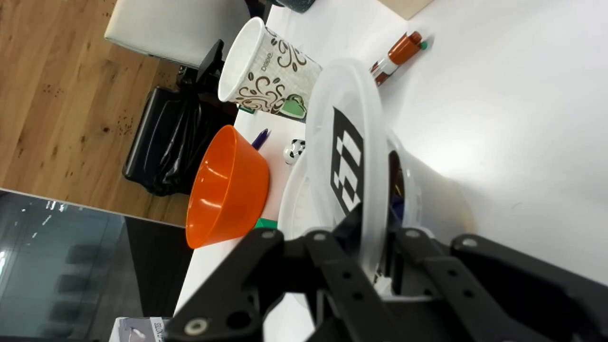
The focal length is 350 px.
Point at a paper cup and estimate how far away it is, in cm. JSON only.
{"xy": [269, 72], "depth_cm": 32.8}
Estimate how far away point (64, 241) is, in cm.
438.4
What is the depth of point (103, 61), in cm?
179.3
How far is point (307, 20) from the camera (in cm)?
53.5
